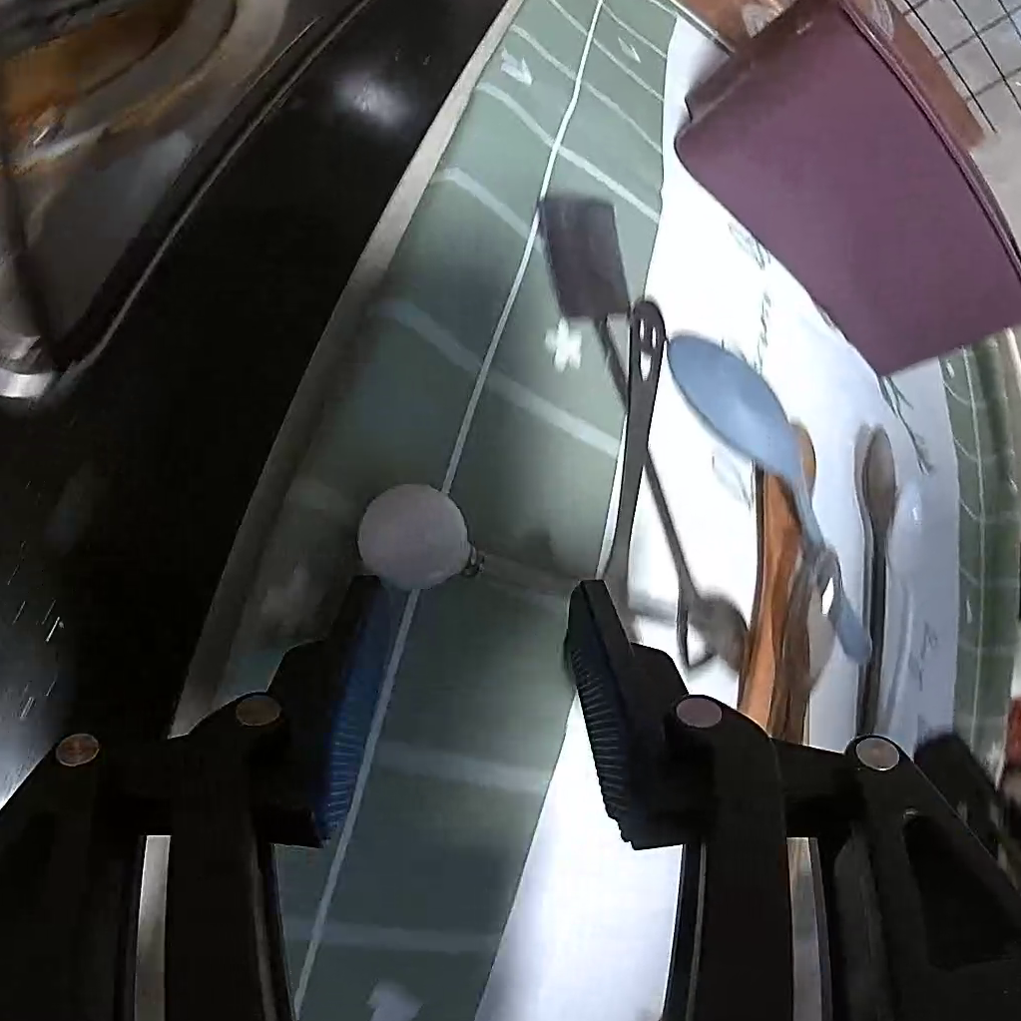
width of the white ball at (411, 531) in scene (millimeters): 23
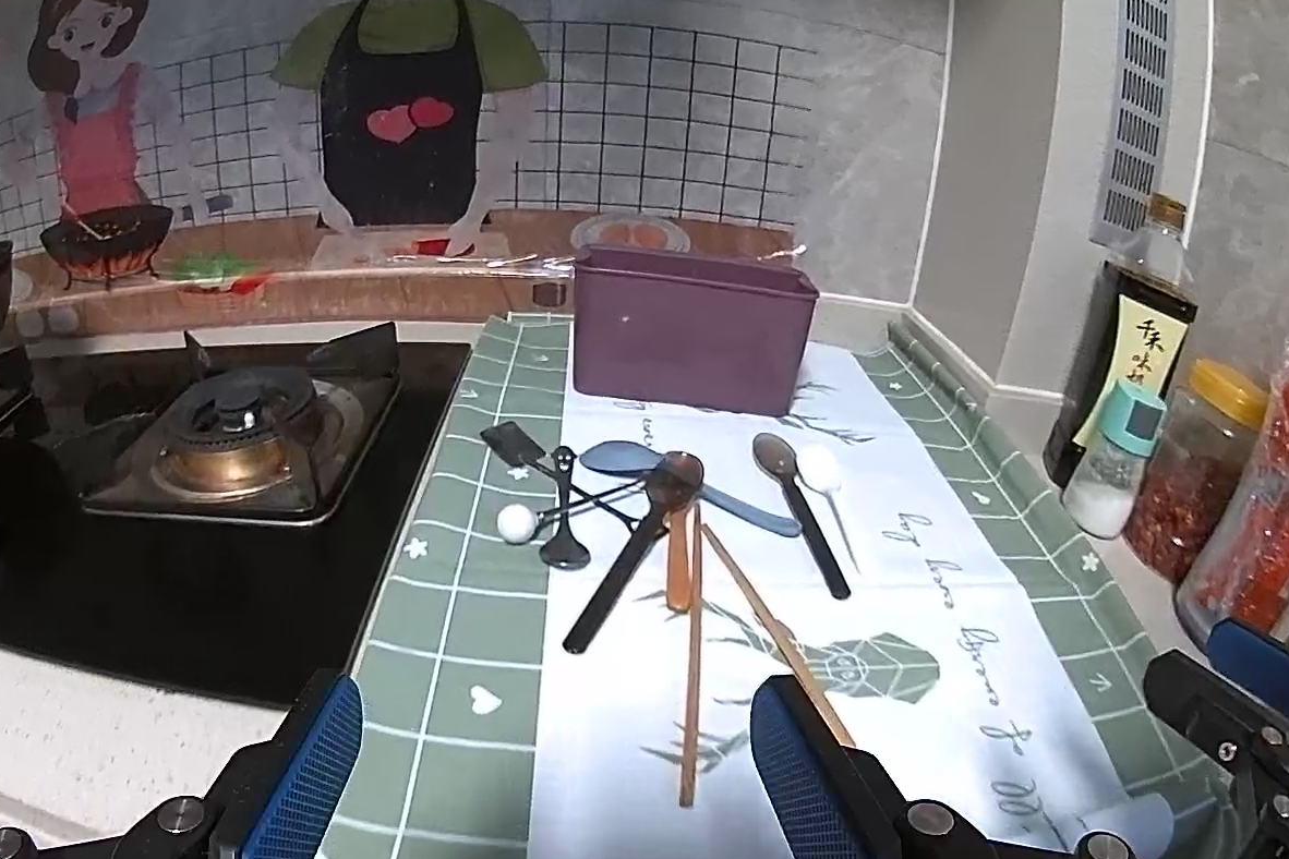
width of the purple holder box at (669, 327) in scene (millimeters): 179
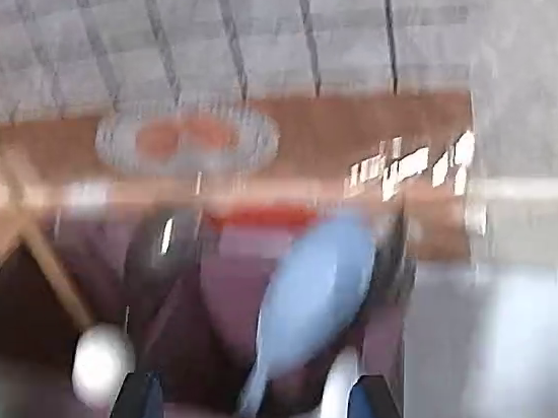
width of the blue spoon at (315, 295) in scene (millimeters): 30
